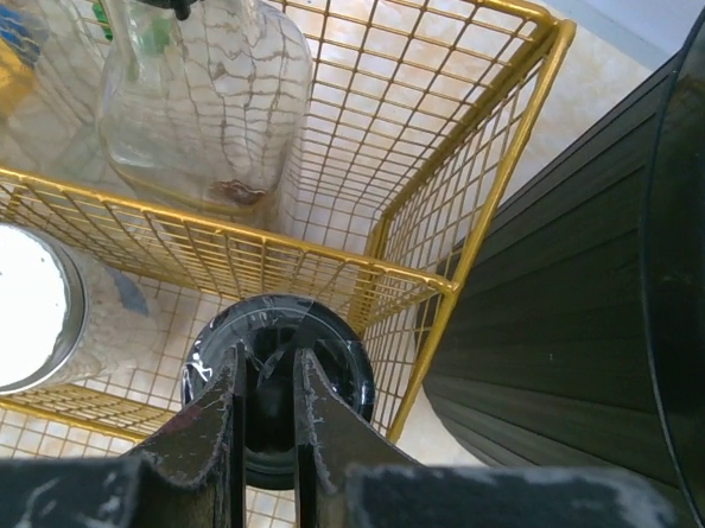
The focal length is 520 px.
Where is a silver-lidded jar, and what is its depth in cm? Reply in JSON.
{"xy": [24, 319], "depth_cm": 16.5}
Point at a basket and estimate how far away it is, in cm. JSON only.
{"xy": [440, 160], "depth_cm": 23.0}
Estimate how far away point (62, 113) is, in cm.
16.2
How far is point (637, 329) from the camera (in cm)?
11.2
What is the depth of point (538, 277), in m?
0.17
